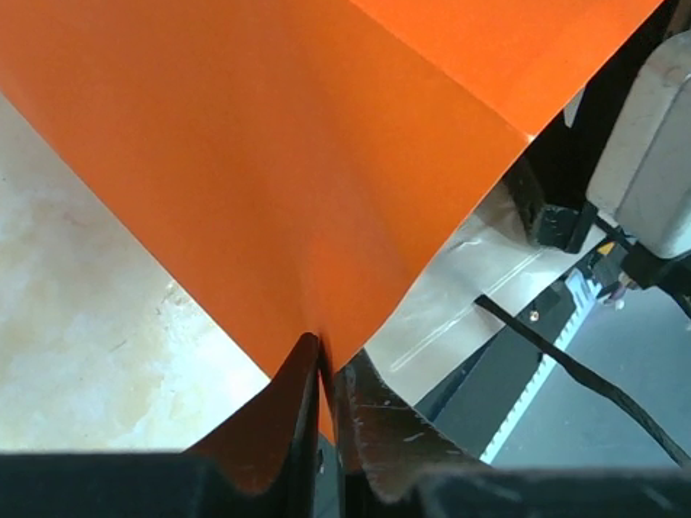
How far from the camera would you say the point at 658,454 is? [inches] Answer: Approximately 24.7 inches.
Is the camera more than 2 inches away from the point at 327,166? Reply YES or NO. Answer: YES
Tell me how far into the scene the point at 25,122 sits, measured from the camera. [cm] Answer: I'd estimate 28.2 centimetres.
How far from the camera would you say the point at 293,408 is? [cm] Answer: Close to 9.6 centimetres.
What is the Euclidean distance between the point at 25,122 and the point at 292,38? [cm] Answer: I get 22.6 centimetres.
